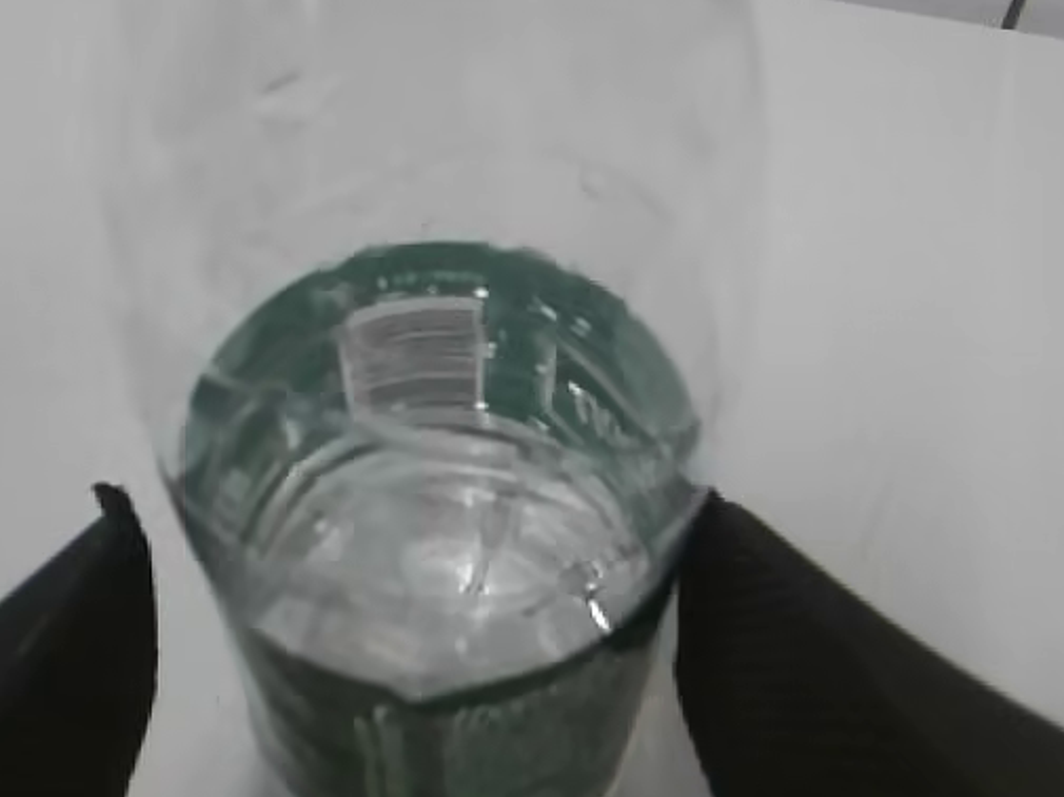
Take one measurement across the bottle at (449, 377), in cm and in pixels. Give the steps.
Real size ≈ 13.2 cm
Edge pixels: (135, 377), (730, 377)
Size in pixels = 730 - 135 = 595 px
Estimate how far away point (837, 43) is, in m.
0.32
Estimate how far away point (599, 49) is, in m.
0.33
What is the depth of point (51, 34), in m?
0.35
